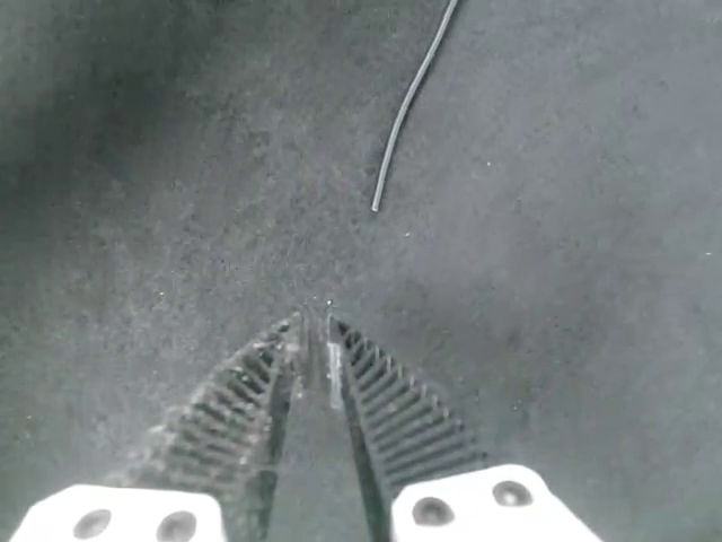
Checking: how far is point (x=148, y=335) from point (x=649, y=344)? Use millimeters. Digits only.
208
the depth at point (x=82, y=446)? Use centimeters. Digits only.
18.2
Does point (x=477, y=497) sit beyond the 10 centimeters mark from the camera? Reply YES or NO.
NO
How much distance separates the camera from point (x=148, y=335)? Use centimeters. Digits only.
18.2
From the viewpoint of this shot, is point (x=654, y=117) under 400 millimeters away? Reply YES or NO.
YES
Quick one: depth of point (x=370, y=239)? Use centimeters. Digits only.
19.6
